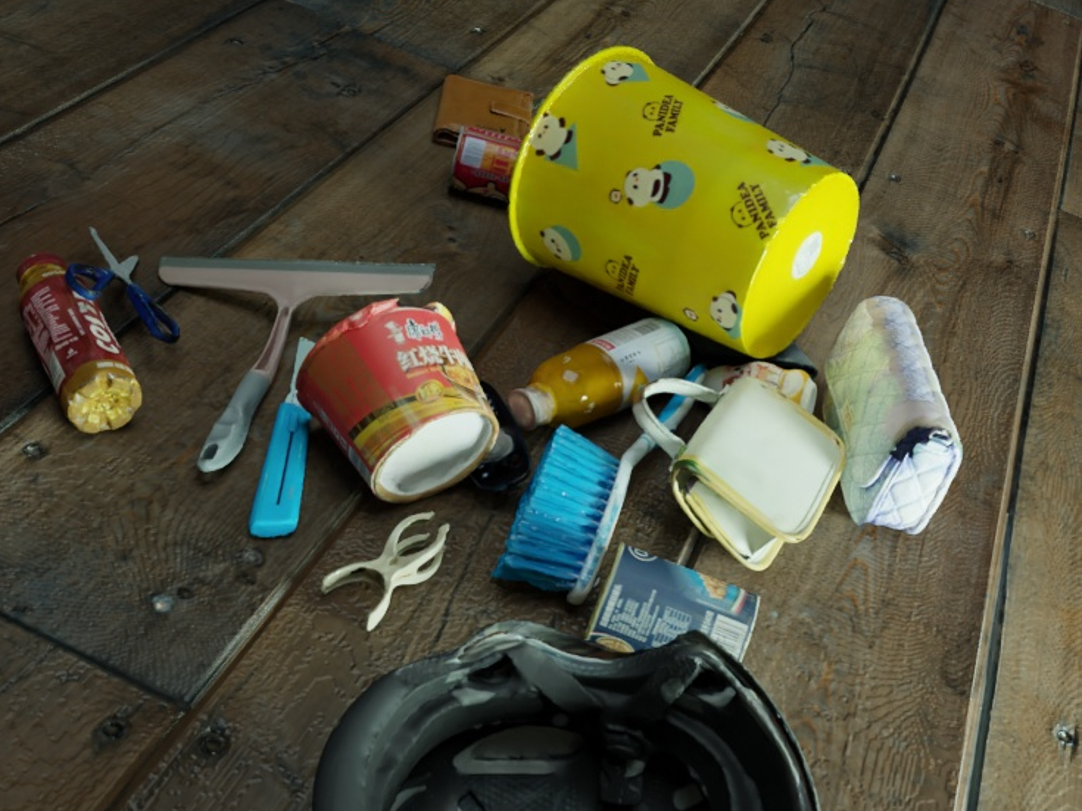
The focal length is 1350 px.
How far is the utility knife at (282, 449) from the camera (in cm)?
107.1
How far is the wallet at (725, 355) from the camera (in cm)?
130.3
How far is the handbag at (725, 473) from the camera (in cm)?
113.0
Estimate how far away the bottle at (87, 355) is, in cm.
105.5
